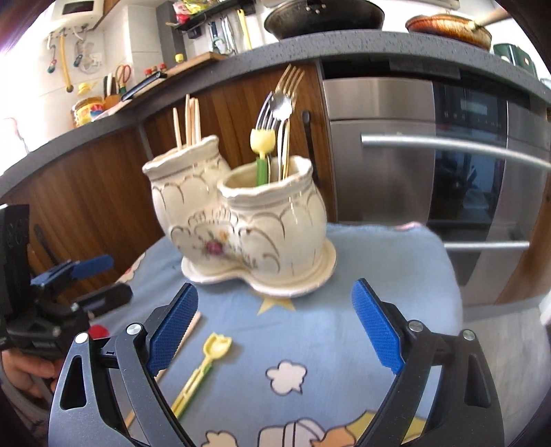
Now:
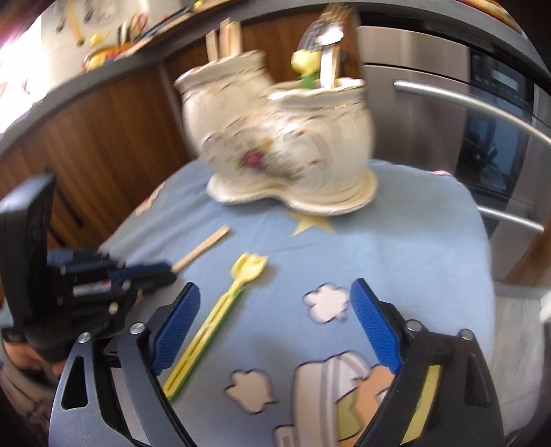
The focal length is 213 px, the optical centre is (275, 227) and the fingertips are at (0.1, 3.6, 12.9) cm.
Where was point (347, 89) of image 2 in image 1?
[290, 183]
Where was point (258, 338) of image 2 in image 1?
[227, 405]
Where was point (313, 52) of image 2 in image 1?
[268, 130]
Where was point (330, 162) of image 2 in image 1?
[281, 253]
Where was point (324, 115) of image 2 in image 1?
[271, 211]
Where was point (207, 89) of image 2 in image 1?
[169, 182]
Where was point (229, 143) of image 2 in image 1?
[192, 234]
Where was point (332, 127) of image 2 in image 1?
[280, 221]
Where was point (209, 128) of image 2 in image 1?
[174, 220]
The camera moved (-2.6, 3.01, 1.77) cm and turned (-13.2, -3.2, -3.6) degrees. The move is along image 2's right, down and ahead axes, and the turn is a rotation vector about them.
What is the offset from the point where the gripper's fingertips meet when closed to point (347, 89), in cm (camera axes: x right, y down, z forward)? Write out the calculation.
Same point in image 1: (290, 183)
Lens distortion: too large to triangulate
Depth ≈ 11.6 cm
Right of the camera ≈ 4.8 cm
Down from the camera ≈ -9.3 cm
From the fingertips = (right, down, depth) − fingertips = (4.8, -9.3, 11.6) − (0.1, 3.6, 12.9) = (4.7, -12.9, -1.3) cm
Between the fingers? no
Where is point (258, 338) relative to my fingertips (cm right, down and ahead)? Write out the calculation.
Same point in image 1: (227, 405)
Lens distortion: too large to triangulate
Depth ≈ 12.9 cm
Right of the camera ≈ -1.1 cm
Down from the camera ≈ 7.5 cm
From the fingertips = (right, down, depth) − fingertips = (-1.1, 7.5, 12.9) − (0.1, 3.6, 12.9) = (-1.2, 3.9, 0.0) cm
Between the fingers? no
